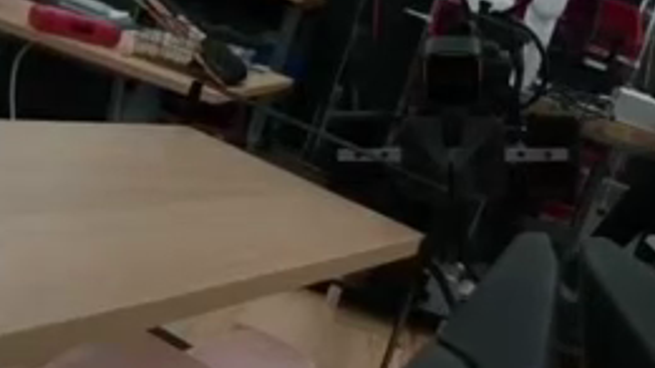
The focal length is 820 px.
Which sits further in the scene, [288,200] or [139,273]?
[288,200]

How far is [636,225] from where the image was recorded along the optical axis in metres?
2.265

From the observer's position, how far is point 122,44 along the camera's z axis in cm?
213.1

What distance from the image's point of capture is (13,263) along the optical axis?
31.9cm

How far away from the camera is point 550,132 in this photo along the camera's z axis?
0.601m

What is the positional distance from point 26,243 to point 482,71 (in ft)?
1.317

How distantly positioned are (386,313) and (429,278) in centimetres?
5.1

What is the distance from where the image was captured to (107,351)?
470 millimetres

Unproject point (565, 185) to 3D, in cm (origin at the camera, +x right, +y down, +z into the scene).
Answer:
(18.1, 0.1, 60.2)

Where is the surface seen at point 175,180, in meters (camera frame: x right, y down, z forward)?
(-0.080, -0.003, 0.472)

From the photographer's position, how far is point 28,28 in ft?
6.553

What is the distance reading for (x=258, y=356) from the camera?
57.7 centimetres

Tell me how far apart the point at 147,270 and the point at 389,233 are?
0.618 ft

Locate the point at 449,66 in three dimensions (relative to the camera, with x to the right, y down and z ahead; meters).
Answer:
(0.094, -0.090, 0.618)

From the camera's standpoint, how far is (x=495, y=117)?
0.618 metres

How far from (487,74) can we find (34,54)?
1.907 metres

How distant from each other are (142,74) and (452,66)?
146.7 centimetres

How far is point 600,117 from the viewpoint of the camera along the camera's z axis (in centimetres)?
243.0
